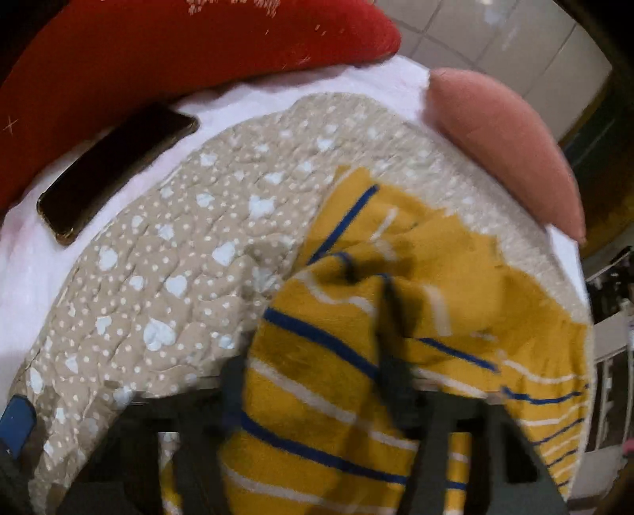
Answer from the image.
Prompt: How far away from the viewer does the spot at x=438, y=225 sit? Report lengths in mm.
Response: 126 mm.

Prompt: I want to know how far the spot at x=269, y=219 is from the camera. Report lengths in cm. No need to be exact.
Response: 15 cm.

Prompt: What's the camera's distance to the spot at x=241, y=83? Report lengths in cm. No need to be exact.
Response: 22 cm.

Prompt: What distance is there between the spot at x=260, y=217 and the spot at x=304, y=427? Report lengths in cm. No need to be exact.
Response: 12 cm.

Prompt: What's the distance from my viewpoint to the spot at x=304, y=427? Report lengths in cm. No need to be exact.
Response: 7 cm.

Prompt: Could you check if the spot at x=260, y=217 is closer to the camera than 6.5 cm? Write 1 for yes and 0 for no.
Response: 0

